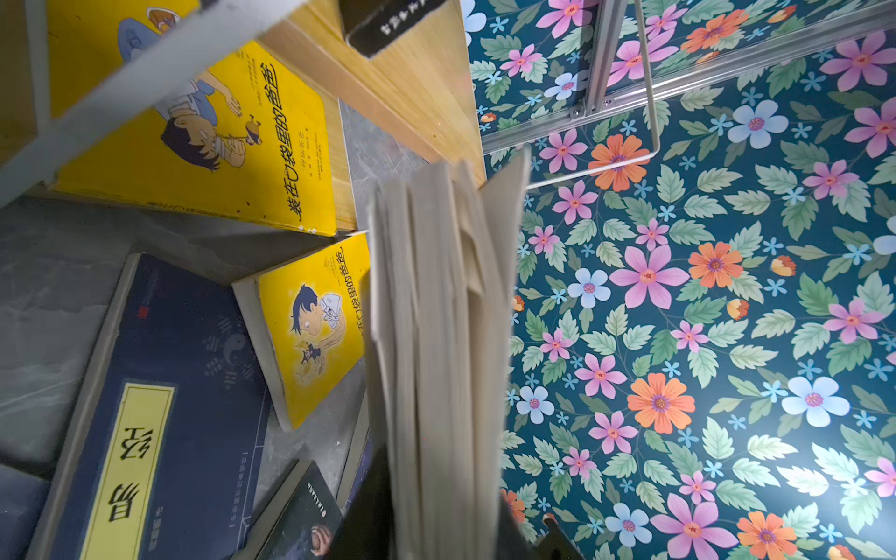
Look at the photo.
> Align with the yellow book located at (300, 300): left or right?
From what I can see, left.
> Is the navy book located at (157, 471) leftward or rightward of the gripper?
Confirmed: left.
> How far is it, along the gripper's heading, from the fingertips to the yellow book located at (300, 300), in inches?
It's 8.2in.
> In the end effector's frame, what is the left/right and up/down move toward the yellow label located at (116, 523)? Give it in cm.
Move the gripper 17.2cm to the left and 10.1cm down.
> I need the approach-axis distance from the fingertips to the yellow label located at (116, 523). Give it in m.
0.039m from the fingertips.
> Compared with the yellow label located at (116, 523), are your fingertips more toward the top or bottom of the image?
The fingertips are closer to the top edge than the yellow label located at (116, 523).
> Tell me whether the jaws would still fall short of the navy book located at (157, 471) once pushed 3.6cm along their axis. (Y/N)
Y
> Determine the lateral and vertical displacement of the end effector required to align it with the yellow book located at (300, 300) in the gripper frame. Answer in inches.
Aligning the claw with the yellow book located at (300, 300) in the end effector's frame takes 4.9in to the left and 2.5in down.
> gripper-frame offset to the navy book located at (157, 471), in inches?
Using the gripper's own axes, the move from the fingertips to the navy book located at (157, 471) is 6.7in to the left, 3.9in down and 2.7in forward.
